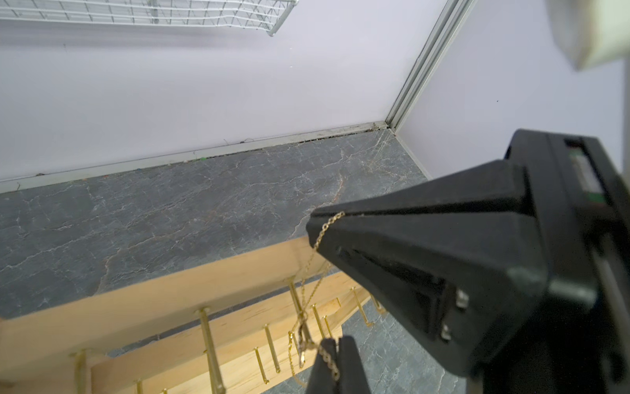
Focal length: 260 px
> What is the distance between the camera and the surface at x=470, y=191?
Approx. 0.078 m.
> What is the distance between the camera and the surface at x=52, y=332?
Approx. 0.094 m.
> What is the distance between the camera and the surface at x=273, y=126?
Approx. 0.573 m.
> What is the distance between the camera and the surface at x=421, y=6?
Approx. 0.518 m.
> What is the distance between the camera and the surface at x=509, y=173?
Approx. 0.077 m.
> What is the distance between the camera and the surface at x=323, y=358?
Approx. 0.080 m.
